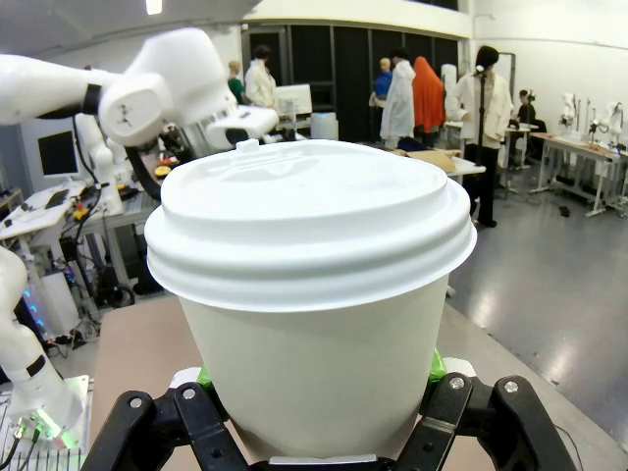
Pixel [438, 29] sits 6.2 metres from the camera.
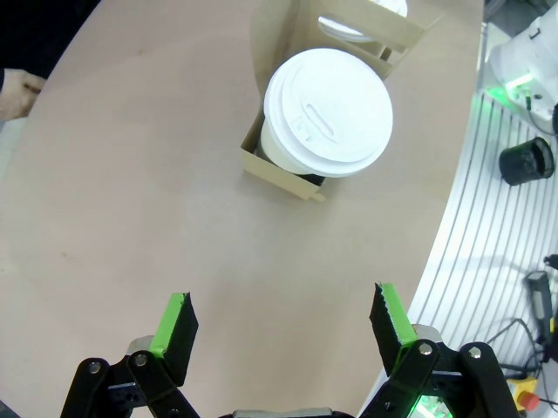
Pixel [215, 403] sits 0.3 metres from the camera.
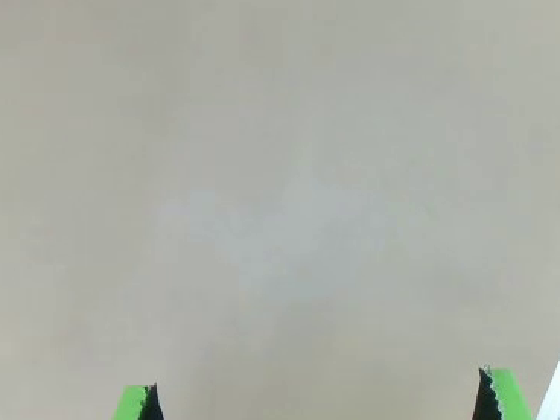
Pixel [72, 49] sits 0.4 metres from the camera.
